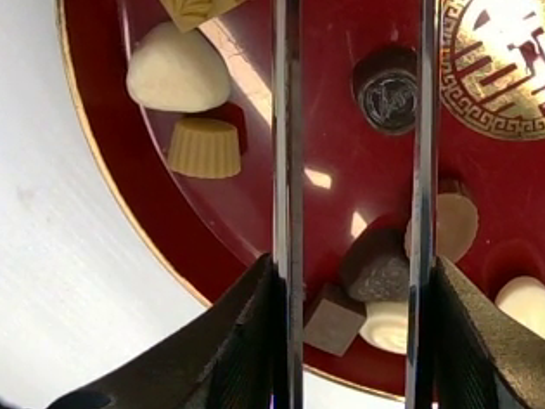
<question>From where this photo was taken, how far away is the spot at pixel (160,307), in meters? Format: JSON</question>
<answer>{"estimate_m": 0.306}</answer>
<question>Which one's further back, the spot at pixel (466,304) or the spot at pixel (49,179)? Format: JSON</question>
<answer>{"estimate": "spot at pixel (49,179)"}</answer>
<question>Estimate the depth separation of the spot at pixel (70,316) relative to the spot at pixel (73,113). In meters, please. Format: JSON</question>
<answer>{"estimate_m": 0.053}</answer>
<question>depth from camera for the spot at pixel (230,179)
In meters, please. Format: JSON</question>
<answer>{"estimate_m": 0.264}</answer>
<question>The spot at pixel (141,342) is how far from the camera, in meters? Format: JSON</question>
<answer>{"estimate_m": 0.318}</answer>
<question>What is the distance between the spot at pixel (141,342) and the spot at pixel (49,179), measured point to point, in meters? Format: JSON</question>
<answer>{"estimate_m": 0.087}</answer>
